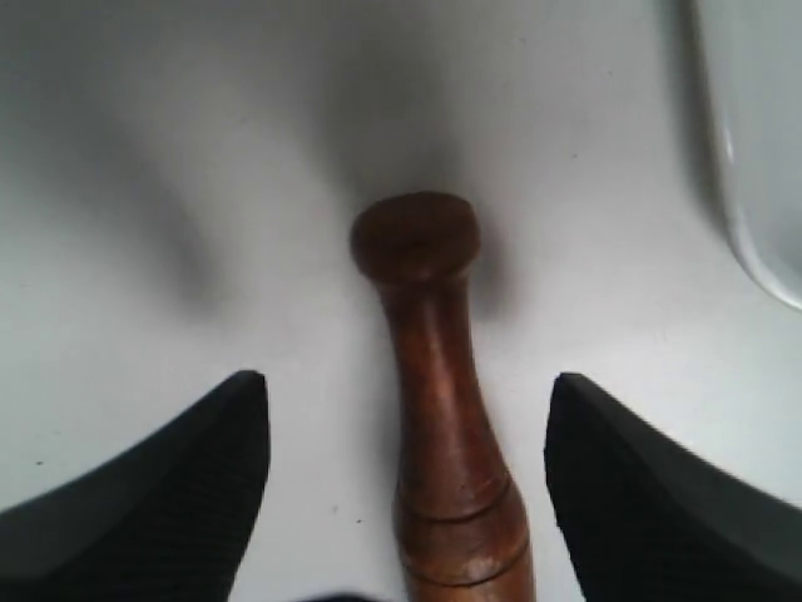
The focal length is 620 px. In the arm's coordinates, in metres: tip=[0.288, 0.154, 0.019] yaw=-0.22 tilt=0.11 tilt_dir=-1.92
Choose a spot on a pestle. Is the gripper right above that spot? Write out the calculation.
Pestle: pixel (439, 414)
Going straight down, the gripper lands at: (407, 429)
Offset right in the image ≈ 0.006 m
Offset up in the image ≈ 0.004 m
Image right, in the arm's axes = (cos(yaw), sin(yaw)) = (cos(-0.22), sin(-0.22)) = (0.976, -0.218)
Image up, in the arm's axes = (-sin(yaw), cos(yaw)) = (0.218, 0.976)
Move = offset right · image right + offset up · image up = 0.006 · (0.976, -0.218) + 0.004 · (0.218, 0.976) = (0.007, 0.003) m
Goal = tip + move = (0.288, 0.154) + (0.007, 0.003) = (0.295, 0.157) m
Distance to move = √(0.007² + 0.003²) = 0.008 m
Lined up (within 0.02 m)? 0.008 < 0.02, so yes
